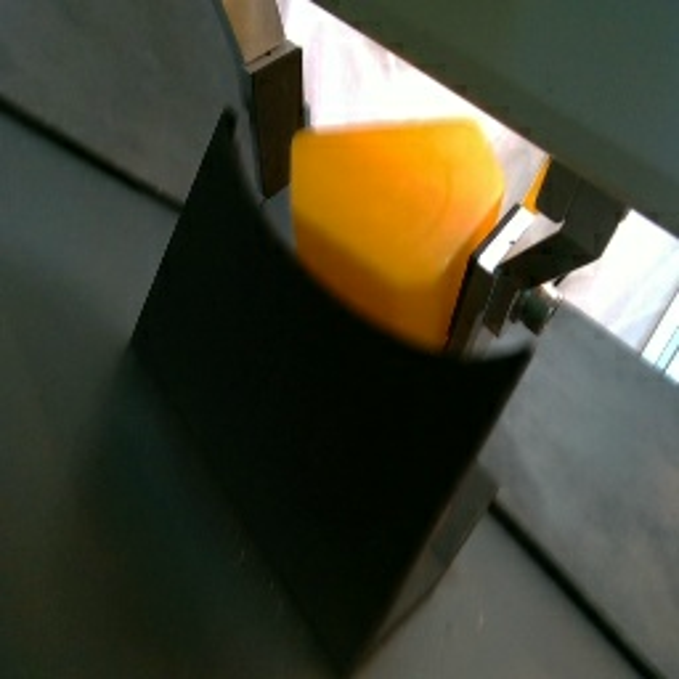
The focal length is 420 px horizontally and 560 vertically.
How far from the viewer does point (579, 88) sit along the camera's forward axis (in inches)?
2.41

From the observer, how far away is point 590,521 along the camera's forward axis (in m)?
0.29

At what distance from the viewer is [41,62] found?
288 mm

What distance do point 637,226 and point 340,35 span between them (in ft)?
1.74

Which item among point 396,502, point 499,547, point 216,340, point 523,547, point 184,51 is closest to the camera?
point 396,502

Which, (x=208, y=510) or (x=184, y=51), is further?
(x=184, y=51)

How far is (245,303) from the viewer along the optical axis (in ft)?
0.43

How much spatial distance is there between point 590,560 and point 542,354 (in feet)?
0.46

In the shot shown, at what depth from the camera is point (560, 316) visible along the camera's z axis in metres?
0.40

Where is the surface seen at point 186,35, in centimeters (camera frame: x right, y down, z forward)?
(-14.3, -22.8, 40.8)

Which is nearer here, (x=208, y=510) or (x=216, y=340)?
(x=208, y=510)

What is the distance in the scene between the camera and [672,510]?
29.3 cm

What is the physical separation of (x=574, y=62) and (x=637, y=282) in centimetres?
50.7

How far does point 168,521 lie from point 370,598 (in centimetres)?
5.2

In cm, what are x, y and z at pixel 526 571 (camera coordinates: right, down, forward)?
(11.8, 10.4, 25.0)

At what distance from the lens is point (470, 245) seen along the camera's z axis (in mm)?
111

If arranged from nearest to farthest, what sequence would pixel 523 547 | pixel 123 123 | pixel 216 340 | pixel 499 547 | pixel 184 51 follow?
1. pixel 216 340
2. pixel 499 547
3. pixel 523 547
4. pixel 123 123
5. pixel 184 51

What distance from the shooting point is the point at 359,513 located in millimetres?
105

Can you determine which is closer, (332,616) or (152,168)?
(332,616)

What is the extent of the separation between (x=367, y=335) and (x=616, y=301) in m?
0.48

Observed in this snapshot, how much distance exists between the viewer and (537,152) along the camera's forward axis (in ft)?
1.75

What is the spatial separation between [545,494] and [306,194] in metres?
0.26

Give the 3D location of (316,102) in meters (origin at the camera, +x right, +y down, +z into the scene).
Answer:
(-0.026, -0.322, 0.739)
